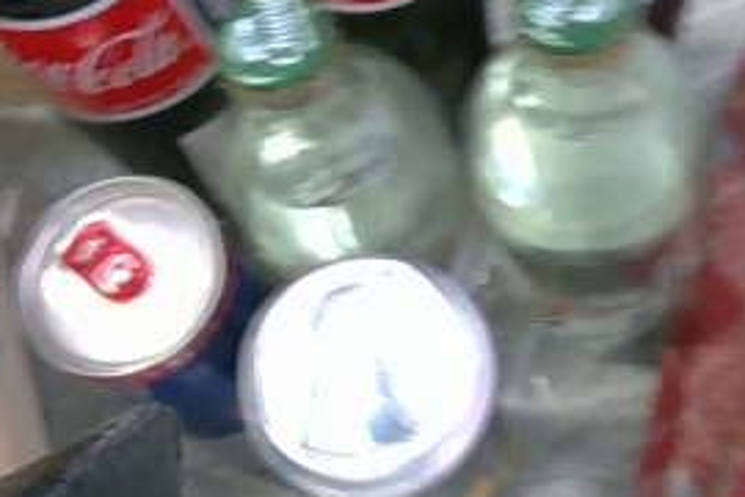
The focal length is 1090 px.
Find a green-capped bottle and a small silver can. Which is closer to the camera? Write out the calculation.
Green-capped bottle: pixel (340, 169), depth ≈ 27.0 cm
Small silver can: pixel (365, 357), depth ≈ 23.2 cm
Depths: 23.2 < 27.0
Closer to the camera: small silver can
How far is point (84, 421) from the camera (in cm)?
39.4
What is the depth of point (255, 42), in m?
0.238
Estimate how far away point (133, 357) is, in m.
0.258
